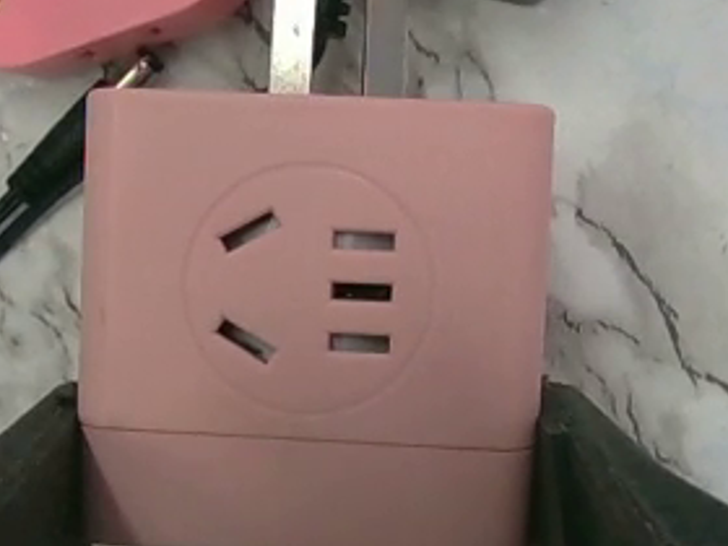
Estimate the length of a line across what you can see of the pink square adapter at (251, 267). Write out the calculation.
True span ≈ 5.8 cm
Endpoints: (84, 259), (543, 282)
Span in pixels = √((543 - 84)² + (282 - 259)²) = 460 px
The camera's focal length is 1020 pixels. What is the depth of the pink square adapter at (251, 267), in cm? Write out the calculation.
Depth = focal length × true span / span in pixels = 1020 × 5.8 / 460 = 12.9 cm
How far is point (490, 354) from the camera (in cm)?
12.7
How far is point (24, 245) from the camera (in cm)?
19.0
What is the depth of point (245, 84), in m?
0.185
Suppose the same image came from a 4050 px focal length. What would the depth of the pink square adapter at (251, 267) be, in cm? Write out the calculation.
Depth = focal length × true span / span in pixels = 4050 × 5.8 / 460 = 51.1 cm
